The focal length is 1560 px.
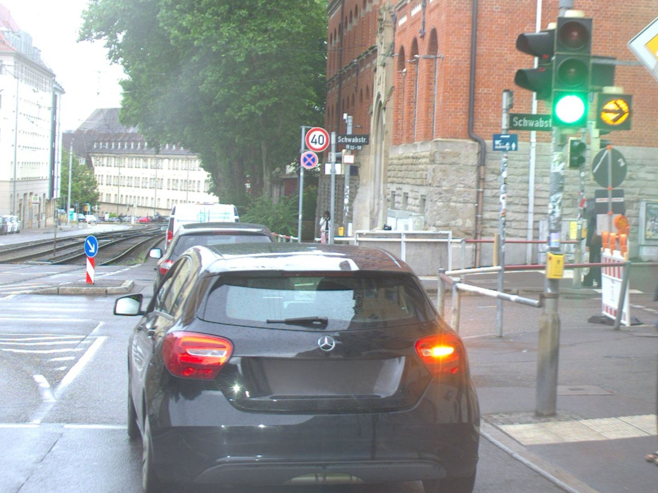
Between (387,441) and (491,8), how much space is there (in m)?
31.0

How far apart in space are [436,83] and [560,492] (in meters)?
33.3

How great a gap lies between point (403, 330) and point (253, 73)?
53157 mm

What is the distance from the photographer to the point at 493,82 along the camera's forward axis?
37.7m

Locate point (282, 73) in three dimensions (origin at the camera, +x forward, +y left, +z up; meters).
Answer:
(62.64, 1.86, 6.91)

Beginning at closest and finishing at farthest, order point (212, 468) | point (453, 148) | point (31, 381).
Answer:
1. point (212, 468)
2. point (31, 381)
3. point (453, 148)

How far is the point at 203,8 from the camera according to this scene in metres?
60.9

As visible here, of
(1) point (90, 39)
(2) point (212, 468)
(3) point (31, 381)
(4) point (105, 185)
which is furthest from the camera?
(1) point (90, 39)

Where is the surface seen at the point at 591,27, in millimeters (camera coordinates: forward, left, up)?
(37875, -6424, 5328)

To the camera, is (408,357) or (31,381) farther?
(31,381)

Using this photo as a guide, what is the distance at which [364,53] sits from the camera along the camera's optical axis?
251ft

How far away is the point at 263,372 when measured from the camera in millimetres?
7525

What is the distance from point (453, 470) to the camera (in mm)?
7615

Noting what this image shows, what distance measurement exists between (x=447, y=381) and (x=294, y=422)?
31.5 inches

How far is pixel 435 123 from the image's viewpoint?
4152 centimetres

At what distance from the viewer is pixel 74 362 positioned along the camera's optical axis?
1658cm

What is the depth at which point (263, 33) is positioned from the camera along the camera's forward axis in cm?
6005

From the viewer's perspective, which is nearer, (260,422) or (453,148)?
(260,422)

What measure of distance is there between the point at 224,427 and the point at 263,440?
0.77 ft

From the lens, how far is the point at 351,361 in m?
7.52

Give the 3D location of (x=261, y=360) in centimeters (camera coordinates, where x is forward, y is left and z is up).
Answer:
(755, 32, -55)

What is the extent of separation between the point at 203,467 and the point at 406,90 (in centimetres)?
4101

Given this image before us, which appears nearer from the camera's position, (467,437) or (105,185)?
(467,437)
